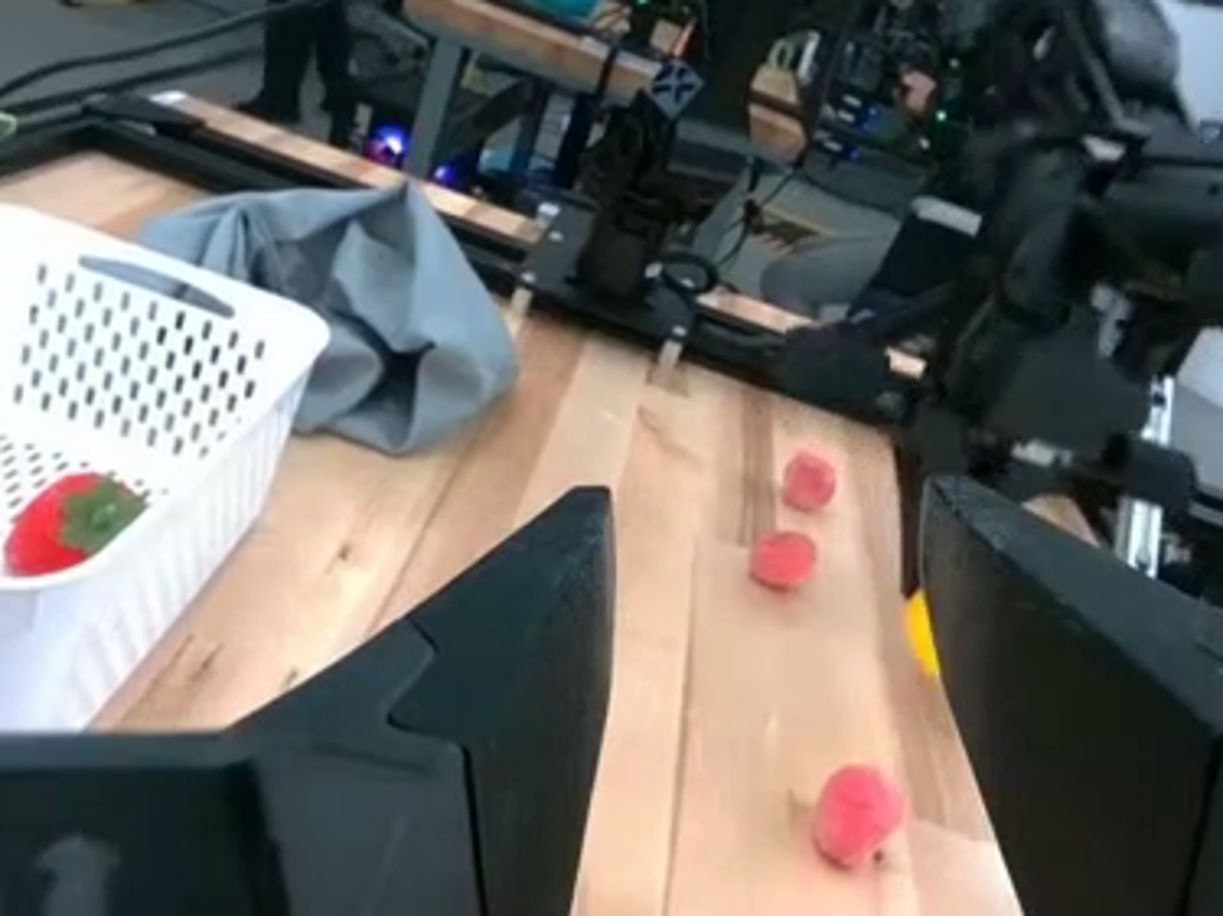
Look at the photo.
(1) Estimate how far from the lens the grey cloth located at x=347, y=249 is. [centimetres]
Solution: 56 centimetres
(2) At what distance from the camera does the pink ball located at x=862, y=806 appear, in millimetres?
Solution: 363 millimetres
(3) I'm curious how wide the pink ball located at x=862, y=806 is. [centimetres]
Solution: 3 centimetres
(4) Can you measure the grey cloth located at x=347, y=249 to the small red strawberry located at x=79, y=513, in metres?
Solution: 0.24 metres
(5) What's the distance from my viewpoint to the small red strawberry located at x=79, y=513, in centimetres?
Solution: 34 centimetres
